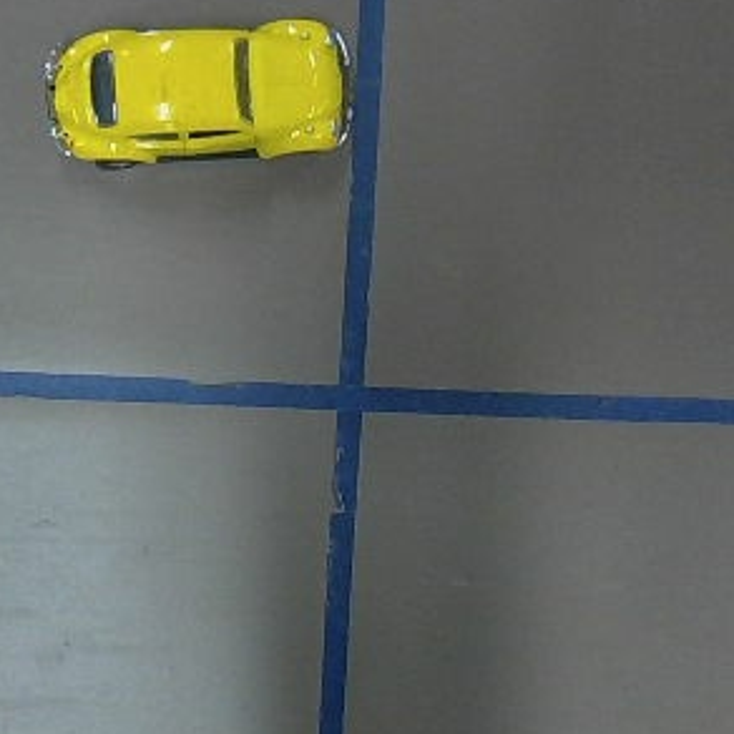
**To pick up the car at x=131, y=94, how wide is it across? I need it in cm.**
4.4

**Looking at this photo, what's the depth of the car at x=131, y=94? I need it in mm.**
414

